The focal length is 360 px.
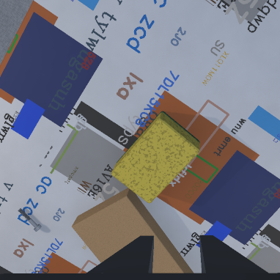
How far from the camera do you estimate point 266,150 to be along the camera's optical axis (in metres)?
0.488

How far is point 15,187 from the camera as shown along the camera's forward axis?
22.41 inches

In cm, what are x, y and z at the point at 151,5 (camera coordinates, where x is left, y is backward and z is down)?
(-1.5, -44.6, -16.6)

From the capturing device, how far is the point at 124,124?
1.663ft

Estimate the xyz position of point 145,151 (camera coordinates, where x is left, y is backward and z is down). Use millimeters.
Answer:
(-7, -476, 16)

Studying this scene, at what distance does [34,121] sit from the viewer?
0.526 metres

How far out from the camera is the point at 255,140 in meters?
0.486

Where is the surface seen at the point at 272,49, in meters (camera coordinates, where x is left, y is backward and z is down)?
(-0.165, -0.441, -0.113)

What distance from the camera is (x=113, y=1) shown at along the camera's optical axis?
452 mm

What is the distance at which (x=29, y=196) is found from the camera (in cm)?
57.1

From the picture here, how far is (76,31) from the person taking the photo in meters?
0.472

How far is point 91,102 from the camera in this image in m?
0.503
